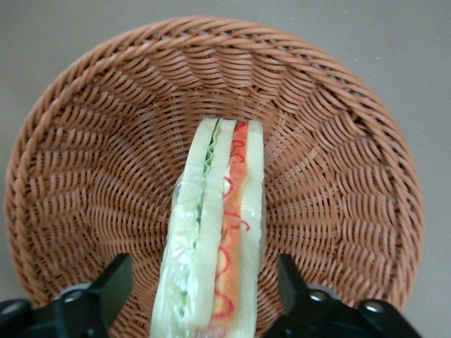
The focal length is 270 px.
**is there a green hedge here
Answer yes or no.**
no

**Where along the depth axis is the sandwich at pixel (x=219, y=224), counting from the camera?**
Seen from the camera, the sandwich at pixel (x=219, y=224) lies at a depth of 150 mm.

